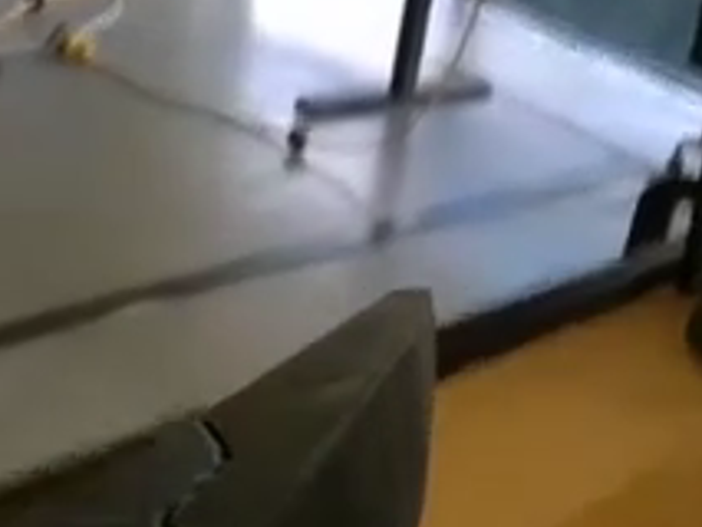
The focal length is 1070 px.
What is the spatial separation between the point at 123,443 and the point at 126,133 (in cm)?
247.8

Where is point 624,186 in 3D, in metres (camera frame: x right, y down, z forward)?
(0.803, -0.226, 3.053)

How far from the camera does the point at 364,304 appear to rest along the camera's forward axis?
7.374 ft

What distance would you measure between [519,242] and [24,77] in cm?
142.7

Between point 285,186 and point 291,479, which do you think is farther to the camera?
point 285,186

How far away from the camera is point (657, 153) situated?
3.324m

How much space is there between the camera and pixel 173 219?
245.2 cm

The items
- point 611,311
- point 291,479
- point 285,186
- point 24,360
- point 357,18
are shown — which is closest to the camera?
point 291,479

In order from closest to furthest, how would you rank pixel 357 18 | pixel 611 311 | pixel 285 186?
pixel 611 311
pixel 285 186
pixel 357 18

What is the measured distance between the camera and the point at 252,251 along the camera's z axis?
7.815 feet

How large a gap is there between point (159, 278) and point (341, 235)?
456mm

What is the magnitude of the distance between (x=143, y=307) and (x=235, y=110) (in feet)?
3.593

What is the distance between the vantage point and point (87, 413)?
1826 mm

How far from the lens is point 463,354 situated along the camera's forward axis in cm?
53.0

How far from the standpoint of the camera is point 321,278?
232.1 centimetres

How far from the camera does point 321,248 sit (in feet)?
7.959

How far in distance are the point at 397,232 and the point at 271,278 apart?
0.399 m

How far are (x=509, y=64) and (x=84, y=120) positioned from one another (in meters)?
1.661

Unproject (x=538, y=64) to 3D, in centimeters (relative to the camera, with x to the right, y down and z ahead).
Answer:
(71.0, -75.4, 394.1)

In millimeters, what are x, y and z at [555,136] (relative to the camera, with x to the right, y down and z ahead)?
(650, -403, 3326)

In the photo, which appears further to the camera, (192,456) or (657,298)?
(657,298)

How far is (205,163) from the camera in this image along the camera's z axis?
2.743 meters

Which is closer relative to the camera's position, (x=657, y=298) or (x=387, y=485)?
(x=387, y=485)
